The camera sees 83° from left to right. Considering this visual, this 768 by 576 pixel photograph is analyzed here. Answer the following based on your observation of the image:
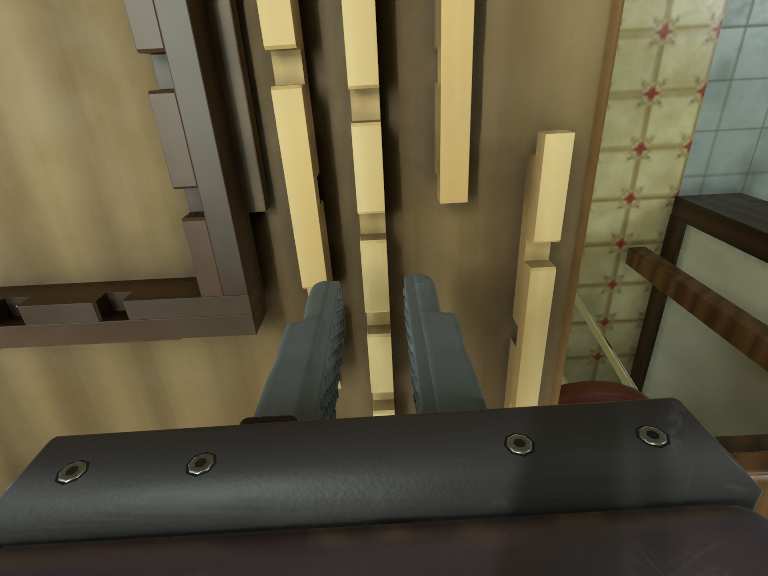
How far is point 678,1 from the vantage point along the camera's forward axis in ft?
2.826

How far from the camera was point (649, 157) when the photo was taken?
3.262 feet

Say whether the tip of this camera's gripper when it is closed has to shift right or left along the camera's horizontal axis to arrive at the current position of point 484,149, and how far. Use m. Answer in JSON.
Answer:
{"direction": "right", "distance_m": 0.050}

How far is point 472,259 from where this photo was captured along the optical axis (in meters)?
0.222

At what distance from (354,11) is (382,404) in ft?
0.617

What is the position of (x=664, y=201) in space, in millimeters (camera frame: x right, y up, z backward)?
(670, 207, -1040)

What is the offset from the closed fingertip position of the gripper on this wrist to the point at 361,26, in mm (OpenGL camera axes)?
(-4, 101, 4)

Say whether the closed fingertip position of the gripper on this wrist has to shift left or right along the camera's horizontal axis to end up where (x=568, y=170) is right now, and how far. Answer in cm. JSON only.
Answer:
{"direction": "right", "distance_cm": 8.1}

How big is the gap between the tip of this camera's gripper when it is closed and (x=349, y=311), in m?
0.073

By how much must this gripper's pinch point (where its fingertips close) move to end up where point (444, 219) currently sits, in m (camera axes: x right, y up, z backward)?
(0.033, 0.039, -0.049)

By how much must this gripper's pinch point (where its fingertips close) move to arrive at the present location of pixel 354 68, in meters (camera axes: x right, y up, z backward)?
(-0.007, 0.088, -0.002)

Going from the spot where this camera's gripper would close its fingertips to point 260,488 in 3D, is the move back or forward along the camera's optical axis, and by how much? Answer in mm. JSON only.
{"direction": "back", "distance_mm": 99}

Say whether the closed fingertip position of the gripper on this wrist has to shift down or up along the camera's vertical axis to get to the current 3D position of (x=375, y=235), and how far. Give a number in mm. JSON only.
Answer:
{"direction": "up", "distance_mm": 29}

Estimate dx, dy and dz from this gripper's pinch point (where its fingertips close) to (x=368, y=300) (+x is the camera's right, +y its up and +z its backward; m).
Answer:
(-0.004, -0.001, -0.046)

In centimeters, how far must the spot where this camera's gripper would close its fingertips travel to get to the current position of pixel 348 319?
7.6

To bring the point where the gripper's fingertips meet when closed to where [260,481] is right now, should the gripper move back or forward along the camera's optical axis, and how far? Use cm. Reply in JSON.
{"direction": "back", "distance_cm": 9.8}

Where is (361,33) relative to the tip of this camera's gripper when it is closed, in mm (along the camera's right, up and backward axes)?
(-5, 99, 4)

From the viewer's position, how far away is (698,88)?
93.2 cm

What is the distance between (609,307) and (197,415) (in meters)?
1.153
